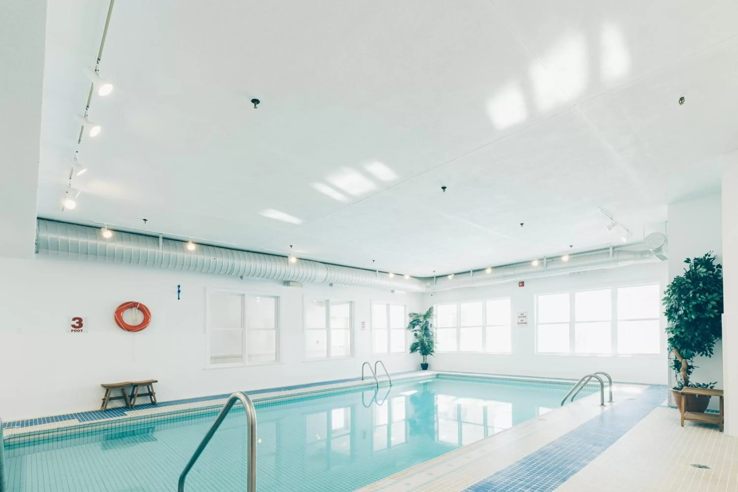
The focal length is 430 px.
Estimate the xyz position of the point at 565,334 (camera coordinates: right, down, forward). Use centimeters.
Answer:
(480, 216, 1045)

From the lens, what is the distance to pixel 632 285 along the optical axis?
9312 mm

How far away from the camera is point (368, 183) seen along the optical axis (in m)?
4.89

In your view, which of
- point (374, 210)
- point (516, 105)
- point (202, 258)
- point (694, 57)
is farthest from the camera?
point (202, 258)

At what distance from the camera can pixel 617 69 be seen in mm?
2781

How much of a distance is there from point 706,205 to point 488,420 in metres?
4.23

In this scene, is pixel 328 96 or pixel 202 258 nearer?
pixel 328 96

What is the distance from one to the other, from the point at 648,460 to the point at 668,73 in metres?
3.19

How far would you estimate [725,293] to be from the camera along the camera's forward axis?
4.35 meters

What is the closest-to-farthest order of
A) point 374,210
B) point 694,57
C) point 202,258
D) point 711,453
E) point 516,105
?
point 694,57
point 516,105
point 711,453
point 374,210
point 202,258

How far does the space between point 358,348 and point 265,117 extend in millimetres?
8964

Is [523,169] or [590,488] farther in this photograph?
[523,169]

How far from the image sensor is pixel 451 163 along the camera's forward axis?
433 centimetres

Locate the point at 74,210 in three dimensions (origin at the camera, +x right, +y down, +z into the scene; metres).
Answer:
(-4.03, -0.48, 5.84)

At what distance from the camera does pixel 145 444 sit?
212 inches

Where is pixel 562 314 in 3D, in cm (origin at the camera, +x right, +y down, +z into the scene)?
(480, 170, 1060)

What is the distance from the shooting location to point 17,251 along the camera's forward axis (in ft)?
19.6

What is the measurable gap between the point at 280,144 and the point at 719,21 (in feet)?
10.3

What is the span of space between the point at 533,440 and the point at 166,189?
495cm

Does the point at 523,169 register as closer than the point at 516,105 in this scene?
No

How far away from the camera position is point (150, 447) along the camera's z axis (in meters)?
5.25

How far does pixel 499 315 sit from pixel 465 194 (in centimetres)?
747

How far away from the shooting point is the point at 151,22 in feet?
7.62
